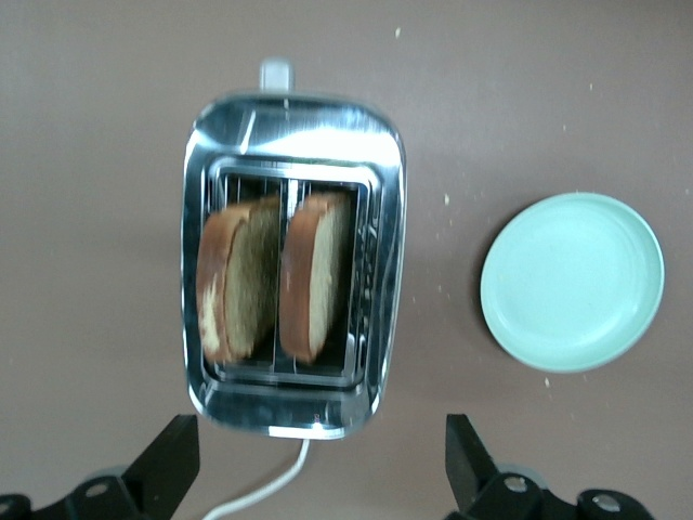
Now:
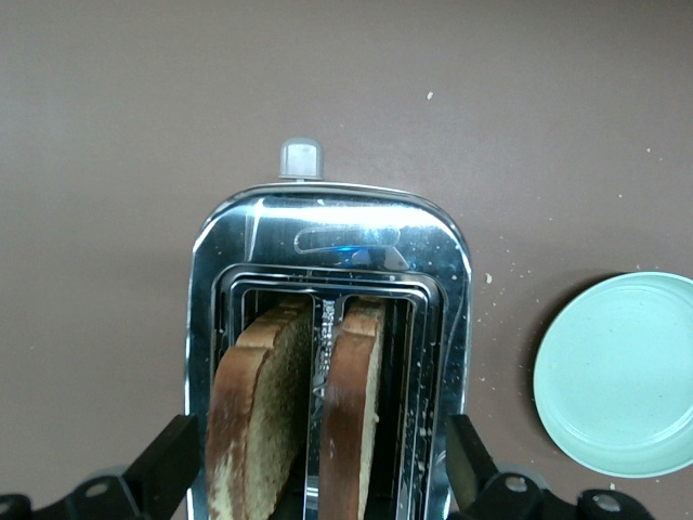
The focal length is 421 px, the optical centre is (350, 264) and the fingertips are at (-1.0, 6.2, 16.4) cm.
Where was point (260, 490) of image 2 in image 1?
[238, 324]
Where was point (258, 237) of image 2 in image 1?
[237, 131]
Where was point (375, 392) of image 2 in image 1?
[328, 257]
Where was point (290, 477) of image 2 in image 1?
[265, 341]
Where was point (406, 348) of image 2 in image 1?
[354, 230]
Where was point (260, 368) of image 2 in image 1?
[237, 227]
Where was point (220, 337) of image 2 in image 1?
[208, 211]
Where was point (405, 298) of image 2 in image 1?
[354, 188]
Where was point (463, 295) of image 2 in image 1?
[397, 180]
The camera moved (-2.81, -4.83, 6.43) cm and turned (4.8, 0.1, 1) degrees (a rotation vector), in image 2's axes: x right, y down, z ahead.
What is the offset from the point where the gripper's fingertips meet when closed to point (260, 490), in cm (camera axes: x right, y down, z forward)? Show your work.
In image 1: (238, 324)
Lens distortion: small
Corrected for the turn = (238, 324) rotated by (-4.8, -0.1, -1) degrees = (237, 363)
Shift in y = 363 - 490 = -127 px
Pixels from centre = 363 - 264 = 99 px
Depth = (focal length * move down - pixels from centre * move ahead) / shift = (421 * (-4.83) - 99 * 6.43) / (-127) = (-2033.43 - 636.57) / (-127) = -2670 / (-127) = 21.0 cm
Right of the camera = (x - centre x) * depth / focal length = (260 - 350) * 21.0 / 421 = -4.5 cm
Down from the camera = (y - centre y) * depth / focal length = (490 - 264) * 21.0 / 421 = 11.3 cm
From the fingertips = (right, down, depth) - fingertips = (-4.5, 11.3, 21.0) - (-1.0, 6.2, 16.4) = (-3.5, 5.1, 4.6) cm
Between the fingers? no
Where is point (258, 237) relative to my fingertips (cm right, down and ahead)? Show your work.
In image 1: (237, 131)
Lens distortion: small
Corrected for the turn = (237, 131) rotated by (-4.8, -0.1, -1) degrees = (237, 171)
Shift in y = 171 - 237 = -66 px
Pixels from centre = 171 - 264 = -93 px
Depth = (focal length * move down - pixels from centre * move ahead) / shift = (421 * (-4.83) - (-93) * 6.43) / (-66) = (-2033.43 - (-597.99)) / (-66) = -1435.44 / (-66) = 21.7 cm
Right of the camera = (x - centre x) * depth / focal length = (258 - 350) * 21.7 / 421 = -4.7 cm
Down from the camera = (y - centre y) * depth / focal length = (237 - 264) * 21.7 / 421 = -1.4 cm
From the fingertips = (right, down, depth) - fingertips = (-4.7, -1.4, 21.7) - (-1.0, 6.2, 16.4) = (-3.7, -7.6, 5.3) cm
Between the fingers? no
